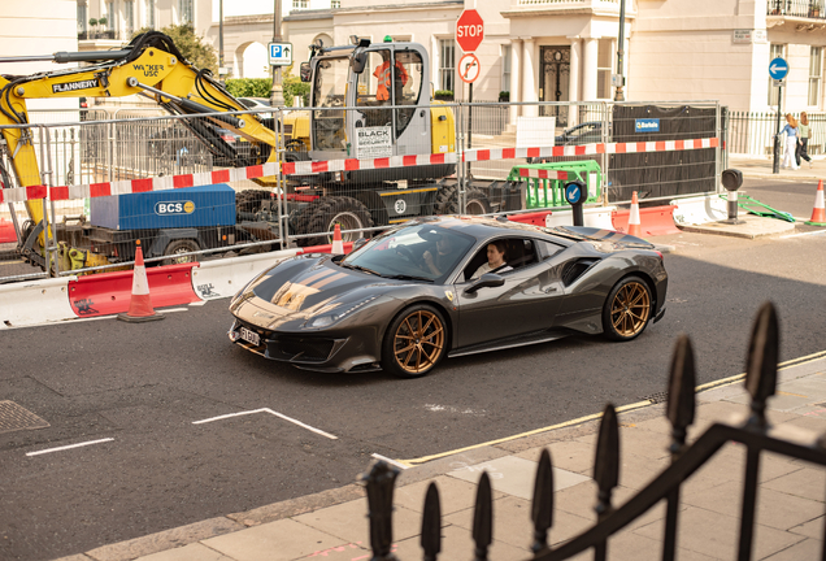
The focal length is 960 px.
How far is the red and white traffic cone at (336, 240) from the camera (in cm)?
1268.8
